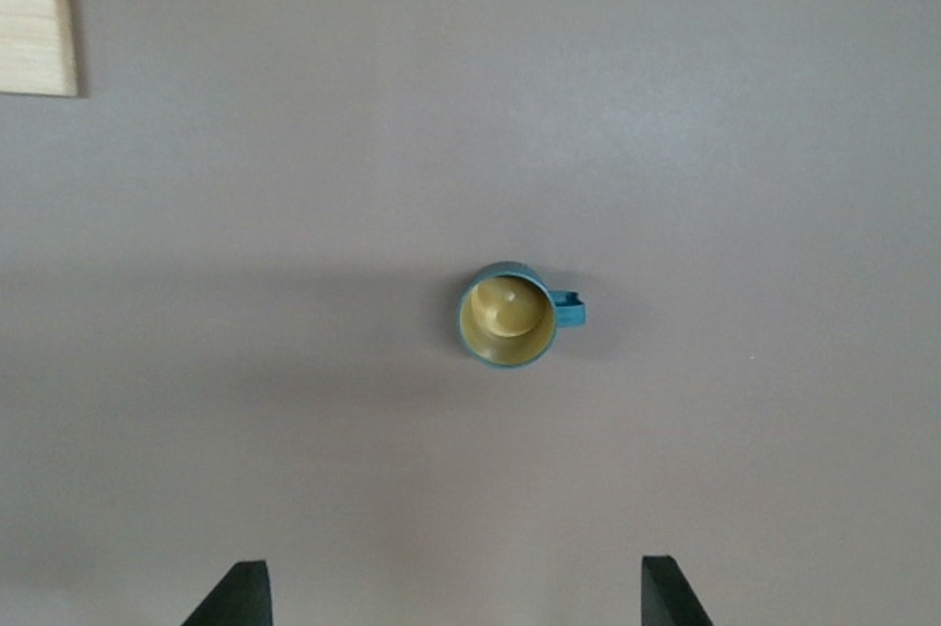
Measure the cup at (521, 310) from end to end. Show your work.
Actual size: about 9.3 cm
Endpoints: (491, 366), (539, 279)
Apparent size = sqrt((539 - 491)^2 + (366 - 279)^2) = 99 px
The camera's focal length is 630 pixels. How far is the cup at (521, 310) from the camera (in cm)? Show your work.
Depth = focal length * actual size / apparent size = 630 * 9.3 / 99 = 59.2 cm
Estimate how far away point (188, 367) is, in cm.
63.9
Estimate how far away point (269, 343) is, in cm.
62.9
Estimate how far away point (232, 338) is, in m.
0.63
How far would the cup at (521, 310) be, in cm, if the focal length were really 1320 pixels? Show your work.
Depth = focal length * actual size / apparent size = 1320 * 9.3 / 99 = 124.0 cm
